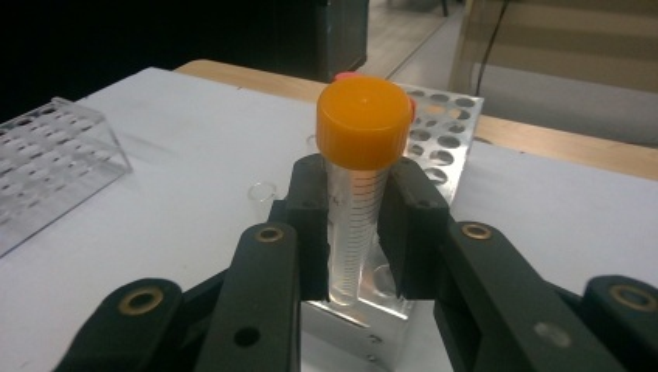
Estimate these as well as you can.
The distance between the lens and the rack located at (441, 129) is 0.282 m.
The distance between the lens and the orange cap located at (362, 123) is 0.062 m.
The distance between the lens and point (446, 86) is 2.008 m.
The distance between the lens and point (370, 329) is 0.185 m.
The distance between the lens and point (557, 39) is 1.191 m.
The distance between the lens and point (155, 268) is 0.277 m.
